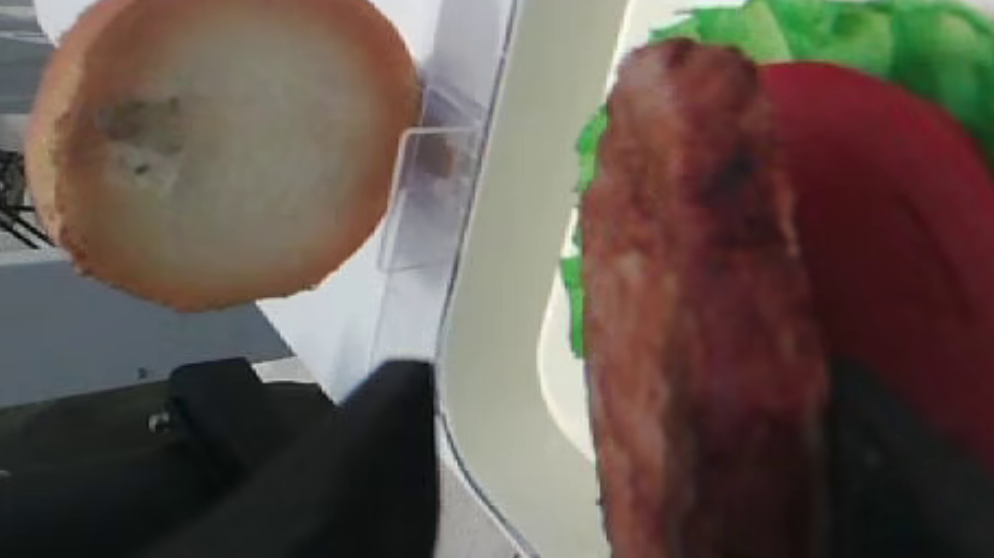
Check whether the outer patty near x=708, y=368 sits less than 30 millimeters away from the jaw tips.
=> yes
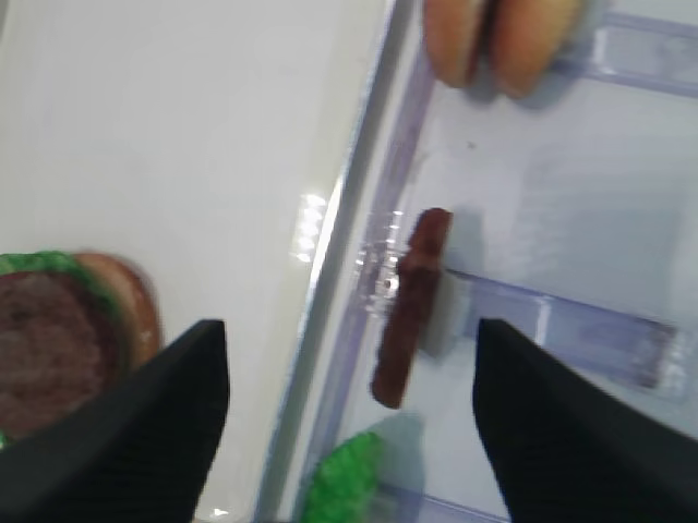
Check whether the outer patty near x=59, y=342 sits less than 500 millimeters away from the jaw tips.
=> yes
